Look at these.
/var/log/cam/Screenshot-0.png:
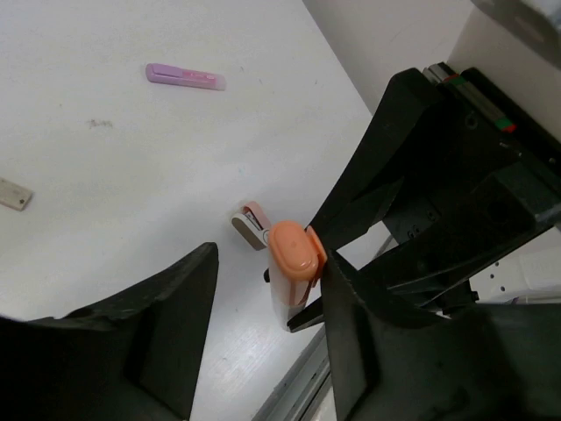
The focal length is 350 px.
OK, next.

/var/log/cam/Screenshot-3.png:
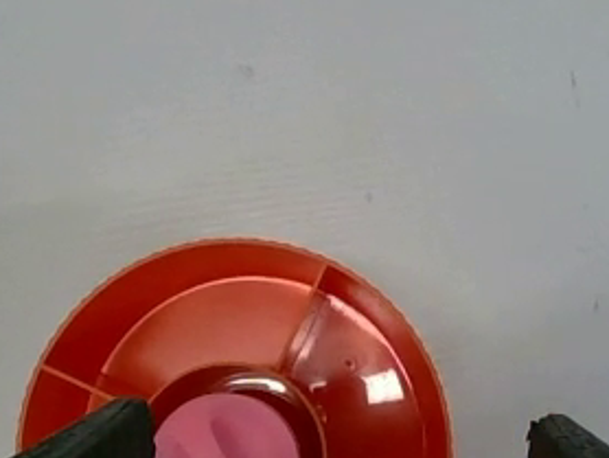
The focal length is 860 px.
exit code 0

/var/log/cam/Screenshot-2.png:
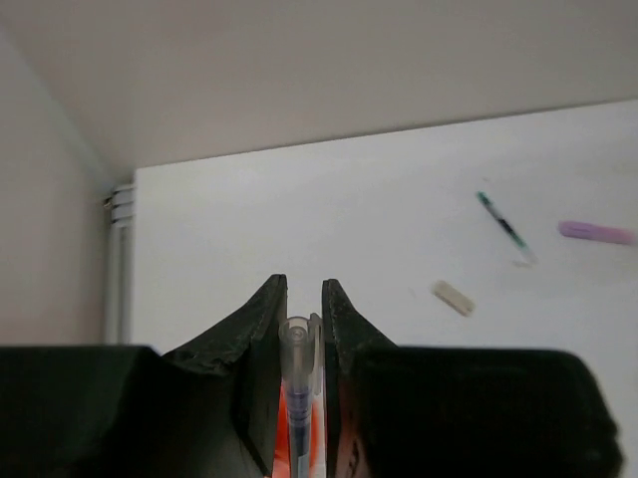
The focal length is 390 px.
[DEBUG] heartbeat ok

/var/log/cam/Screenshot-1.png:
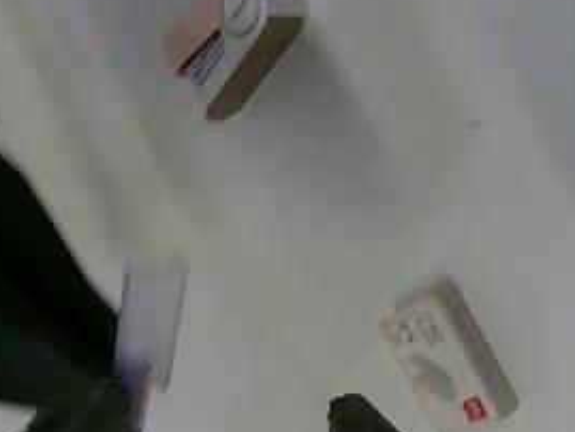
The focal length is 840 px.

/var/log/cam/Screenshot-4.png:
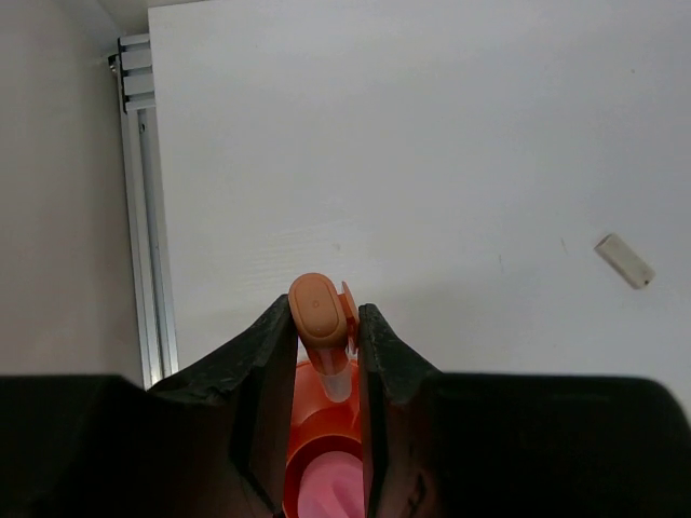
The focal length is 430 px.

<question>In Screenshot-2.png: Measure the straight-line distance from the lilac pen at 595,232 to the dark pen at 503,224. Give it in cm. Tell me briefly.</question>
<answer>Close to 13.9 cm.</answer>
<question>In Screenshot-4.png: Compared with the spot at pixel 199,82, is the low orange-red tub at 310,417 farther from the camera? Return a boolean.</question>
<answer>false</answer>
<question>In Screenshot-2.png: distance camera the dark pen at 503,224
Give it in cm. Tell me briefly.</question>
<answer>Around 60.9 cm.</answer>
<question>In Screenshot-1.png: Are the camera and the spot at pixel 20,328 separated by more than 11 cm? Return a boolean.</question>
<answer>true</answer>
